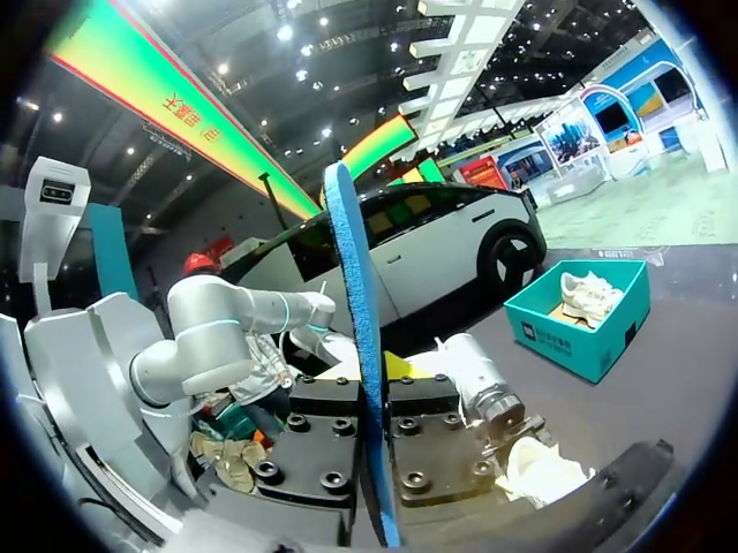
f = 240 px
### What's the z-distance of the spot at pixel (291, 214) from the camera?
About 658 cm from the camera.

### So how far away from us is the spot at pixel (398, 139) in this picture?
Roughly 631 cm.

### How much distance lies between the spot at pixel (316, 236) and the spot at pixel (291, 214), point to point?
My estimate is 435 cm.

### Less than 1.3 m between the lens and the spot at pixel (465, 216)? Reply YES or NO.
NO.

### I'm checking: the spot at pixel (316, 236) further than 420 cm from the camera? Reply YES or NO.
NO.

